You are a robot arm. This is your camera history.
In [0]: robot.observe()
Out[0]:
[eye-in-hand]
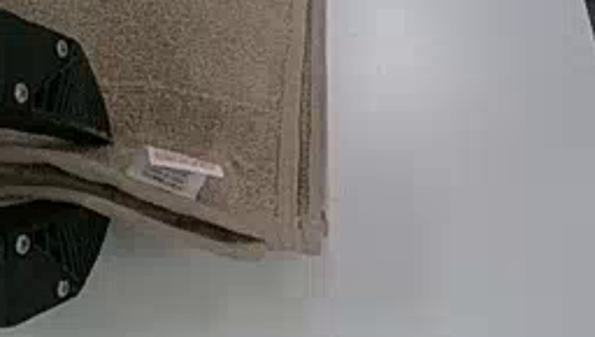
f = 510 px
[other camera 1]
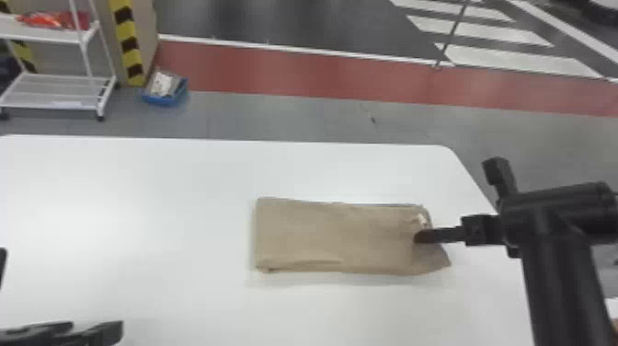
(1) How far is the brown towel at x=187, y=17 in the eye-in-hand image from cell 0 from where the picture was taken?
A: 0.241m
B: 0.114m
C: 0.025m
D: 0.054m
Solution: A
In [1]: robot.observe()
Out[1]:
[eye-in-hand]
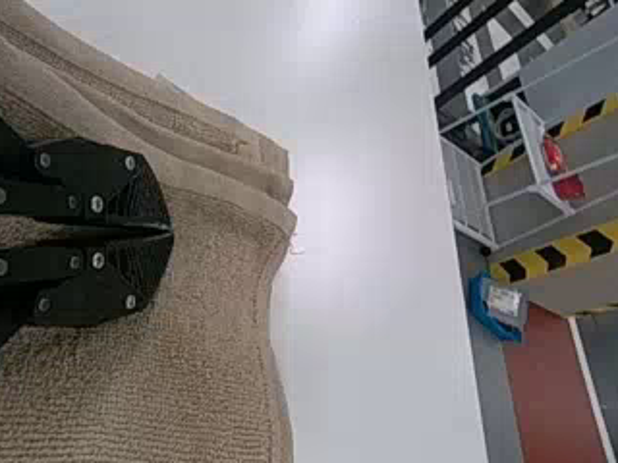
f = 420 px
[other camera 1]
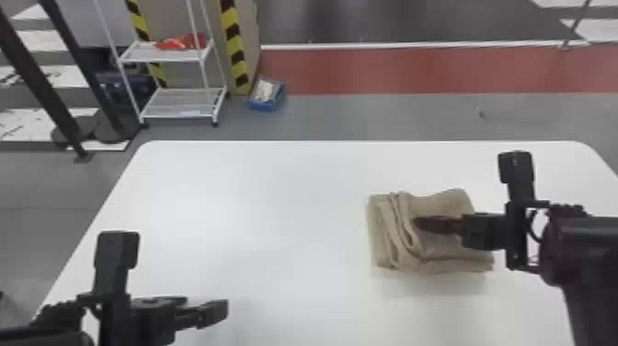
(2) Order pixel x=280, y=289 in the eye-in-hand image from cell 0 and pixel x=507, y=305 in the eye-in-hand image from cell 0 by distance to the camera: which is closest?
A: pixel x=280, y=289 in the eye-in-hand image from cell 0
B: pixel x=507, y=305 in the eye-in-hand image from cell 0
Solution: A
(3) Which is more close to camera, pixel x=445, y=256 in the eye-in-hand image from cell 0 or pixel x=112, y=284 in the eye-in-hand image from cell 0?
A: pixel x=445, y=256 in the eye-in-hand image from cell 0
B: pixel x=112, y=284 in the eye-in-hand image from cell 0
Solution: B
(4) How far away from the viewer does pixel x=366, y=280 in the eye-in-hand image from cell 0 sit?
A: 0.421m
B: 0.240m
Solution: B
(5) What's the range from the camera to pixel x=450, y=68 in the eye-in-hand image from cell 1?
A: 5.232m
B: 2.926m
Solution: B
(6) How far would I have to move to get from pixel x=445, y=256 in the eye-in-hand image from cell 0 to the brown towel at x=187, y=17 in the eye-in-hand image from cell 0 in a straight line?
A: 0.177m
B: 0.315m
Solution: A
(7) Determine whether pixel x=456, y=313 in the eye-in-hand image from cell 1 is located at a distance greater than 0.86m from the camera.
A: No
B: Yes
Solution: A
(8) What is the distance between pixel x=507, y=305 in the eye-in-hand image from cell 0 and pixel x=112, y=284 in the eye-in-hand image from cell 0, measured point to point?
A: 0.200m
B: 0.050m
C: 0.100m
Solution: A
